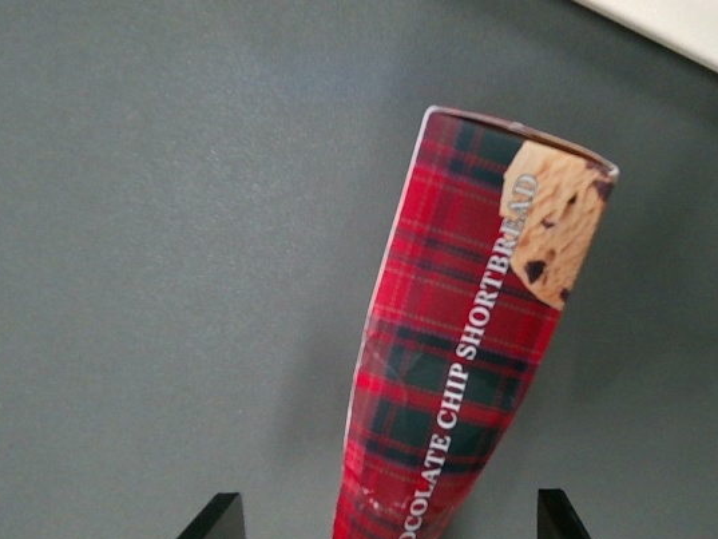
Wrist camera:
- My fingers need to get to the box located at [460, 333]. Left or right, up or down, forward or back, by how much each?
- 0.02 metres to the right, 0.06 metres up and 0.04 metres back
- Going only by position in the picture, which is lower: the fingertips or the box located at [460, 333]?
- the fingertips
